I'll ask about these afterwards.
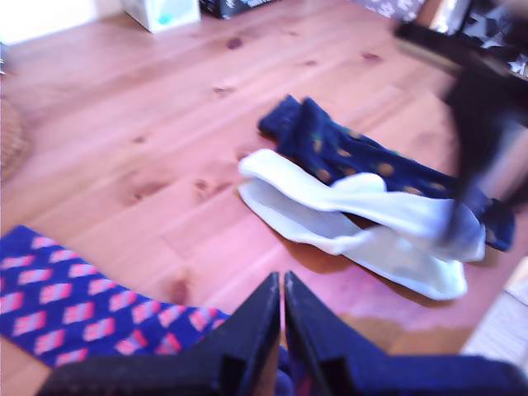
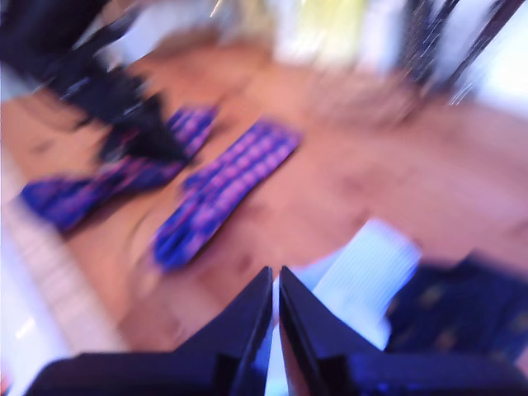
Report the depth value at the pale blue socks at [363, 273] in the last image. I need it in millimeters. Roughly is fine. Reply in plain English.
Relative to the camera, the pale blue socks at [363, 273] in the last image sits at a depth of 365 mm.
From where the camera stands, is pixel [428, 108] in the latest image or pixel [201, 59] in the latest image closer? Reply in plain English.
In the depth comparison of pixel [428, 108] in the latest image and pixel [201, 59] in the latest image, the closer one is pixel [428, 108] in the latest image.
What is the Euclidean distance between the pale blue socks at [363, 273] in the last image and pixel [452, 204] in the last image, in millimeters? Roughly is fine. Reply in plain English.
The distance from the pale blue socks at [363, 273] in the last image to pixel [452, 204] in the last image is 186 mm.
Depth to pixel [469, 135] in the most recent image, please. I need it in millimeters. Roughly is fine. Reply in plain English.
The camera sees pixel [469, 135] in the most recent image at a depth of 592 mm.
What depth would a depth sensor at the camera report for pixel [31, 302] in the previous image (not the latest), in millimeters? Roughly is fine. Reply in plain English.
The estimated depth of pixel [31, 302] in the previous image (not the latest) from the camera is 311 mm.
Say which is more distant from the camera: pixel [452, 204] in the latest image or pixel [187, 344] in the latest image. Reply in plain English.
Ranking pixel [452, 204] in the latest image and pixel [187, 344] in the latest image by depth, the farther comes out as pixel [452, 204] in the latest image.
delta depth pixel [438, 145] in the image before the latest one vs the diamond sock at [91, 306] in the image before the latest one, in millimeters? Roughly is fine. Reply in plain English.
From the camera, pixel [438, 145] in the image before the latest one is more distant than the diamond sock at [91, 306] in the image before the latest one by 177 mm.
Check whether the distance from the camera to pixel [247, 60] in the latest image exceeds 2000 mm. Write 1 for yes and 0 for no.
0
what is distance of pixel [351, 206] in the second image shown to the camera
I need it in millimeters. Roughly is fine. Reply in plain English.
Along the camera's viewing axis, pixel [351, 206] in the second image shown is 468 mm out.
